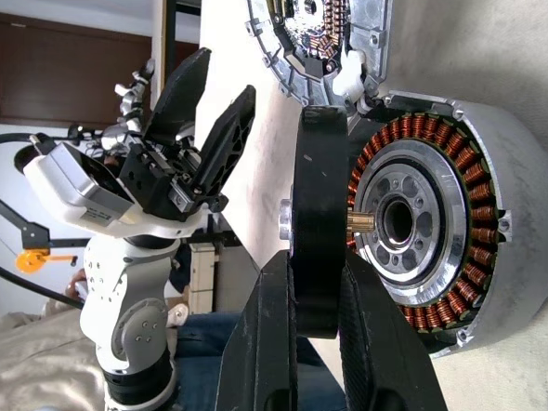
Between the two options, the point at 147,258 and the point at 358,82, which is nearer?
the point at 358,82

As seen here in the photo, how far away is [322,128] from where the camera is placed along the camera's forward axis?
93mm

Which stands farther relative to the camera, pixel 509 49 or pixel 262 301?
pixel 509 49

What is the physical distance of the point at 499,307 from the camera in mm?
113

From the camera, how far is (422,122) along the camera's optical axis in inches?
5.31

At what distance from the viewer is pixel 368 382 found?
2.46 inches

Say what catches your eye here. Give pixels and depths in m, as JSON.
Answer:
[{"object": "rotor", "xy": [319, 198], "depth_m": 0.083}, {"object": "motor housing", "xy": [508, 218], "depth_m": 0.108}]

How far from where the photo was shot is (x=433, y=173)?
130 millimetres

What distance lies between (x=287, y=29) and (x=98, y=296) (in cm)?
21.7

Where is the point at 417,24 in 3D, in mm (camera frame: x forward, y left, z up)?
(181, -71, 90)

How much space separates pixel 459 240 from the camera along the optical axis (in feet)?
0.388

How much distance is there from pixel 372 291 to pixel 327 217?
19mm

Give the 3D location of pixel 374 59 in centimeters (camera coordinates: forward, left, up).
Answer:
(14.3, -3.9, 5.7)

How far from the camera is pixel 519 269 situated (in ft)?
0.369

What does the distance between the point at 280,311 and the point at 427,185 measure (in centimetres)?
8.4

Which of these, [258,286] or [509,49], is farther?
[509,49]

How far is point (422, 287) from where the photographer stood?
135 mm

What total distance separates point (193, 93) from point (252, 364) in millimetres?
212
